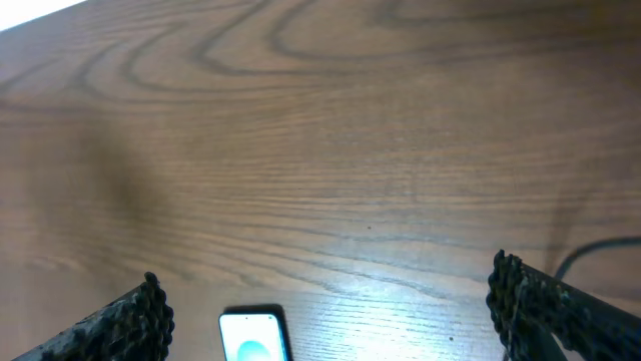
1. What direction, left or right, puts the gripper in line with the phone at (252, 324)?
Left, no doubt.
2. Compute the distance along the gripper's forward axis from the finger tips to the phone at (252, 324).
Still 164mm.
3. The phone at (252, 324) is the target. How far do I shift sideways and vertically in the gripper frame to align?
Shift 66mm to the left and 198mm down.
